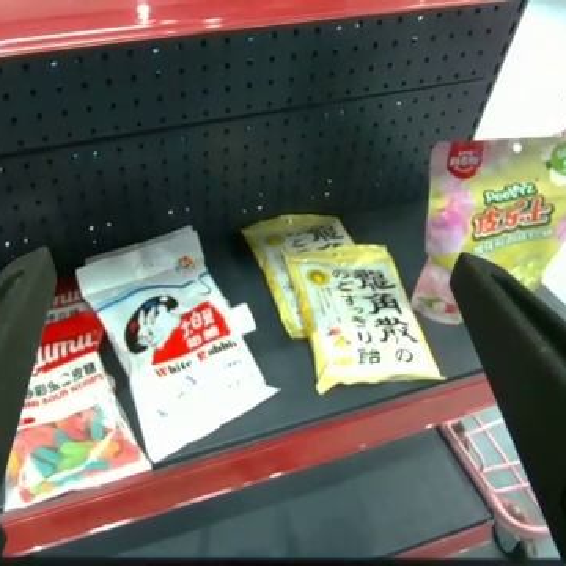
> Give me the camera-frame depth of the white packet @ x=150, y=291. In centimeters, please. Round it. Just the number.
55
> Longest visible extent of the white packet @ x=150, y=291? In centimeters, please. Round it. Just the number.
21
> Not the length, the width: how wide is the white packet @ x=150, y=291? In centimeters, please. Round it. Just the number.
12
